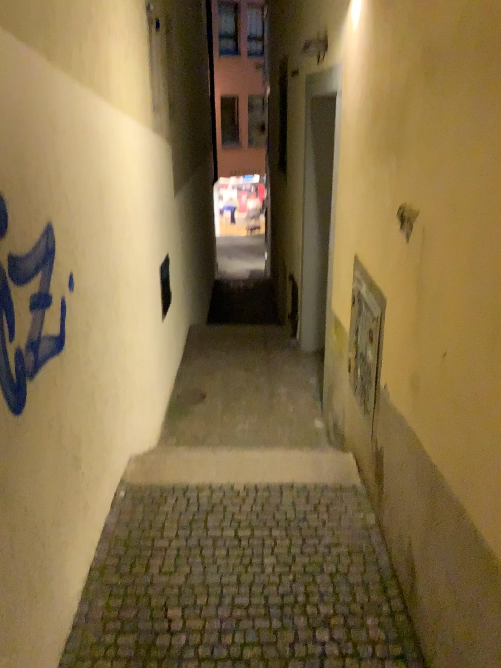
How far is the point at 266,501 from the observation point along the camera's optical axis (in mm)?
2955

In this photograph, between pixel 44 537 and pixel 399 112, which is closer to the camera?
pixel 44 537

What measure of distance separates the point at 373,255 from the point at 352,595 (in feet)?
5.16

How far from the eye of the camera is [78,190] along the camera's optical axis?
237 cm

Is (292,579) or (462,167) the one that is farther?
(292,579)

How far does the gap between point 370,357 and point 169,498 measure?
131 centimetres

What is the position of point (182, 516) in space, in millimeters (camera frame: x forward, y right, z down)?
(2814, -338, 961)

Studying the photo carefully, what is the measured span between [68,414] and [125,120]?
202 centimetres

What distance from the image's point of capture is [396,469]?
7.90ft

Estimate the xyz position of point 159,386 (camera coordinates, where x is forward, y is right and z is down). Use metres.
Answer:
(4.59, -0.75, 0.49)

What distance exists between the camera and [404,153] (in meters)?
2.24

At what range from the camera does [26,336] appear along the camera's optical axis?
1.73 meters

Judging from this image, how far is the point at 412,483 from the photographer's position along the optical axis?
7.15ft

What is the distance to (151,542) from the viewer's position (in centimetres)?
260

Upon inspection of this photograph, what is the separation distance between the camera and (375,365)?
2.79 m

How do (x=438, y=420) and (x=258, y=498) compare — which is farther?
(x=258, y=498)

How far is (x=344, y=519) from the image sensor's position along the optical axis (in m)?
2.74

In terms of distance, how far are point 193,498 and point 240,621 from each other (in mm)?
868

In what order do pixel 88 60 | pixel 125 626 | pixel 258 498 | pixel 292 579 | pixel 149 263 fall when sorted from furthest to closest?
1. pixel 149 263
2. pixel 258 498
3. pixel 88 60
4. pixel 292 579
5. pixel 125 626

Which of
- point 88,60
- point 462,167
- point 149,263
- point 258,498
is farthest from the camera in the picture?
point 149,263

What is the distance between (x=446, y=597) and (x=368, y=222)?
184 cm

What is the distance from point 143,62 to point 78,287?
7.36 feet

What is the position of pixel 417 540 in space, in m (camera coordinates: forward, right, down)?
(2.12, 0.64, 0.81)
